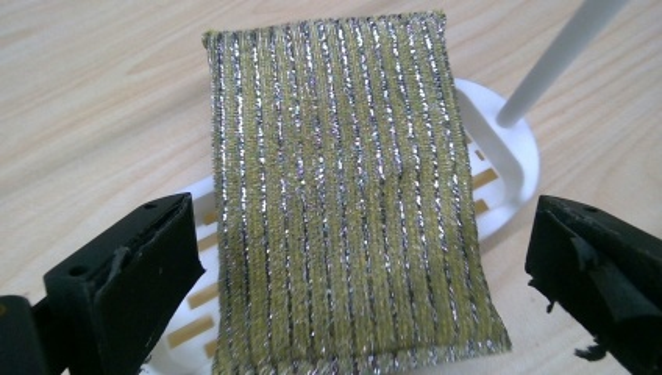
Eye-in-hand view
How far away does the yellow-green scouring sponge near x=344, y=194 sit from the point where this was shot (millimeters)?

Depth: 111 millimeters.

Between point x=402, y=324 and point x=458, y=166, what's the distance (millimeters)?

Best guess: 53 millimeters.

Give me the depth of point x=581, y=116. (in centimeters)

Looks like 15.7 centimeters.

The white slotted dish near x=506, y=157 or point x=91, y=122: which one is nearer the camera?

The white slotted dish near x=506, y=157 is in front.

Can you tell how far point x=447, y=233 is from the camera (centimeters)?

Maybe 10.7 centimeters.

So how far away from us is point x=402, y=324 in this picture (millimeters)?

Close to 100 millimeters.

